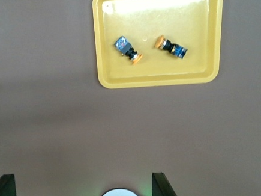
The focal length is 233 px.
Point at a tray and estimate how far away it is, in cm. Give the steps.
Location: (164, 71)
Opposite edges: (95, 39), (220, 30)
Span in the image = sqrt((220 - 95)^2 + (39 - 30)^2) = 125 px
Real span: about 33.4 cm
Distance = focal length * real span / span in the image = 233 * 33.4 / 125 = 62.3 cm
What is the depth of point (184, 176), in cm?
75.0
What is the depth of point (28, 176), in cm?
77.8
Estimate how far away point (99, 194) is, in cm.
78.3
